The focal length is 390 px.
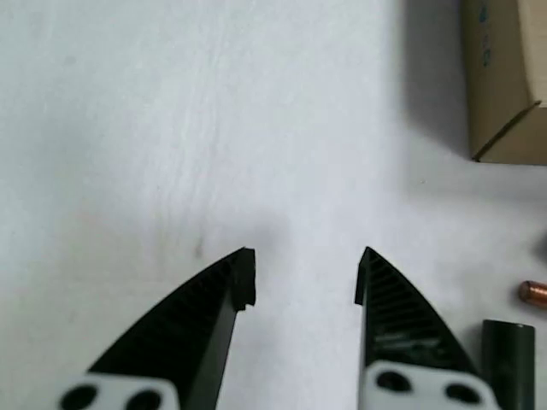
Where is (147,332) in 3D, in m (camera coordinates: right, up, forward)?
(-0.029, -0.030, 0.090)

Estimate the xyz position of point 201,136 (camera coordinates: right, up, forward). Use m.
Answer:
(-0.037, 0.035, 0.197)

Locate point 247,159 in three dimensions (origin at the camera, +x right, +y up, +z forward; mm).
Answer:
(-13, 23, 191)

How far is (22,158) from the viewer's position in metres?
0.203

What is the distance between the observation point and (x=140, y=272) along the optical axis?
17.8 centimetres

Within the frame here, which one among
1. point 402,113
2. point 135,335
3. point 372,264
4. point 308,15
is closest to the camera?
point 135,335

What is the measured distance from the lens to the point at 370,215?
17.6 centimetres

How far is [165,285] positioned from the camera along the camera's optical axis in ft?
0.575

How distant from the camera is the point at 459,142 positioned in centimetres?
18.3

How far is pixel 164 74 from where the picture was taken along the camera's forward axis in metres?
0.211

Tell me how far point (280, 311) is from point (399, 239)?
6.1cm

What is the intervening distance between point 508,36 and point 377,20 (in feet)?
0.257

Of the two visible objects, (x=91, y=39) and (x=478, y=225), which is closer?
(x=478, y=225)

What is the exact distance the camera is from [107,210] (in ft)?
0.620

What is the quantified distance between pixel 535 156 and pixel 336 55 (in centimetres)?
10.6

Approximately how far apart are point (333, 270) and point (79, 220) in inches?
4.88

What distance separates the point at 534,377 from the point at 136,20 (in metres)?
0.257

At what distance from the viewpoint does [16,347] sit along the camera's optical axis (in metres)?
0.173

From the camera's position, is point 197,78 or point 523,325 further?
point 197,78

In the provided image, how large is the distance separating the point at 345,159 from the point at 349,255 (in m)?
0.047

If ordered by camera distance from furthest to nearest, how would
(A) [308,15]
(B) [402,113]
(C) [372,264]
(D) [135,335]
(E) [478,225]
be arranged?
(A) [308,15]
(B) [402,113]
(E) [478,225]
(C) [372,264]
(D) [135,335]

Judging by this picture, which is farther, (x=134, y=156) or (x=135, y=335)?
(x=134, y=156)

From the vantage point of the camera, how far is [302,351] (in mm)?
162
